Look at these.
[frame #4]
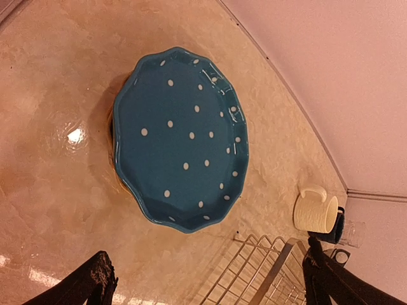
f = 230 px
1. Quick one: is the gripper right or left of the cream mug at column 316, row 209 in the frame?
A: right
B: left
B
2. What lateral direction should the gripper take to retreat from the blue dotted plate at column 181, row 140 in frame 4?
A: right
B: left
A
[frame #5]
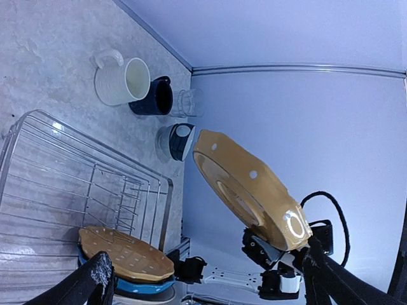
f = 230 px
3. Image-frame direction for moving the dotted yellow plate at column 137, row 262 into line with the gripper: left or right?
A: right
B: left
A
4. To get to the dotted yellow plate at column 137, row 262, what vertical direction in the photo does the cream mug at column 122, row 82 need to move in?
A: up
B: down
B
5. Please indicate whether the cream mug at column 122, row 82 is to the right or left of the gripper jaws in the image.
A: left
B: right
A
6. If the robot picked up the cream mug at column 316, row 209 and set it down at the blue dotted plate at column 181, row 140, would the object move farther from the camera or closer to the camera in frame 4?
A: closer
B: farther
A
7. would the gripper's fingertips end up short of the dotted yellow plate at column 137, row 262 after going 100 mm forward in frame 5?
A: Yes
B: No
A
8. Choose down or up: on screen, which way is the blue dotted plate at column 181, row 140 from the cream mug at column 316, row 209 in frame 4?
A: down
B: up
B
